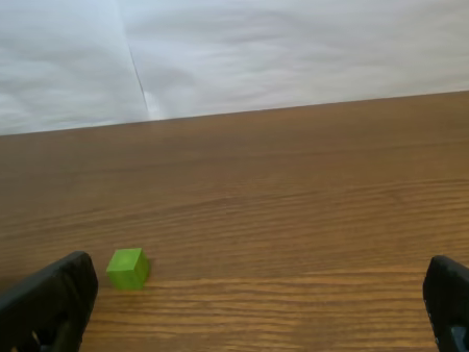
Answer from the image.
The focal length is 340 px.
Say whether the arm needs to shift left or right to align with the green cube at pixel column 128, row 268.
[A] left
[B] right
[A]
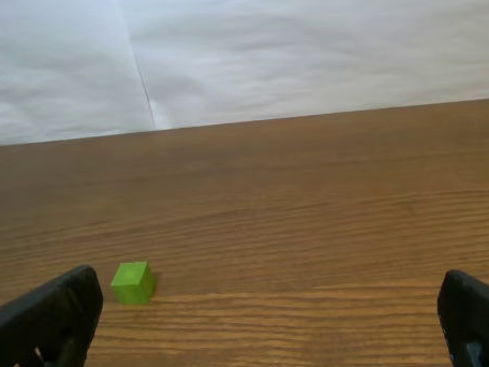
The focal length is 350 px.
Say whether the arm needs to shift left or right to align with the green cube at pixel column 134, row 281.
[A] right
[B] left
[B]
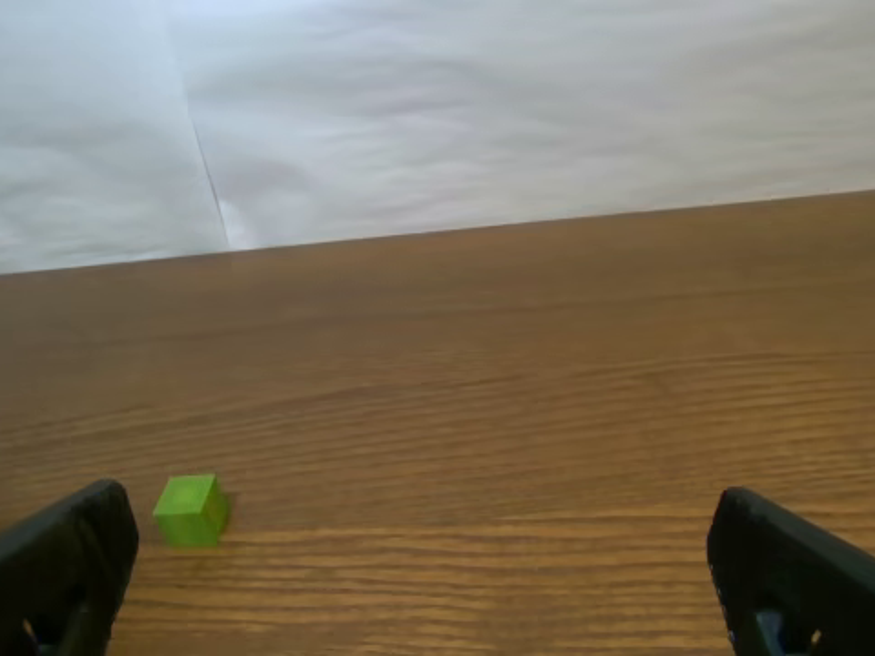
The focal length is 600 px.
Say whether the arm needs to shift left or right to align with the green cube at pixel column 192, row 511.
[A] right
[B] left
[B]
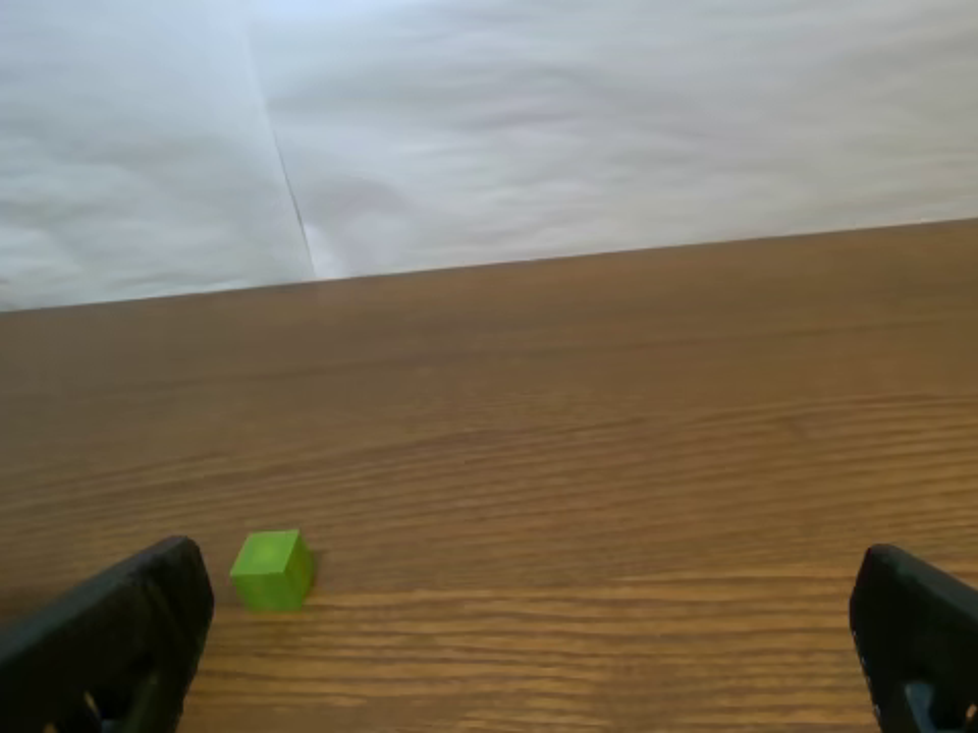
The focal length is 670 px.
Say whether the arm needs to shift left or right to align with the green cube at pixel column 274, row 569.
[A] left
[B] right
[A]
